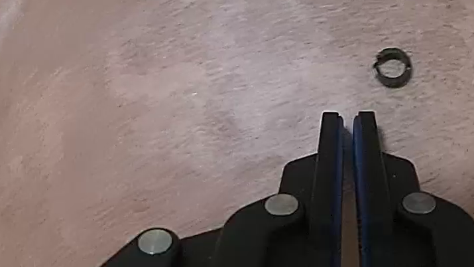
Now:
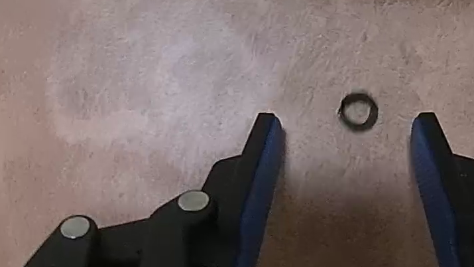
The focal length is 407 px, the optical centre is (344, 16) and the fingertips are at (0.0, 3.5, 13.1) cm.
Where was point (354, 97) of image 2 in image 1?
[388, 54]
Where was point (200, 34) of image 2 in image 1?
out of view
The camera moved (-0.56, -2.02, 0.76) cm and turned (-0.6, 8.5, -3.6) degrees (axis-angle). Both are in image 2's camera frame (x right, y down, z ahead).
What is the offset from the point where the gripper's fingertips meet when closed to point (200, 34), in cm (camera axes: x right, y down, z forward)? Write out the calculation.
Match in image 1: out of view, so can't triangulate
Depth ≈ 13.9 cm
Right of the camera ≈ -5.1 cm
Down from the camera ≈ 0.6 cm
From the fingertips = (right, down, depth) − fingertips = (-5.1, 0.6, 13.9) − (0.0, 3.5, 13.1) = (-5.1, -2.9, 0.8) cm
Would closing now pinch that exact spot? no
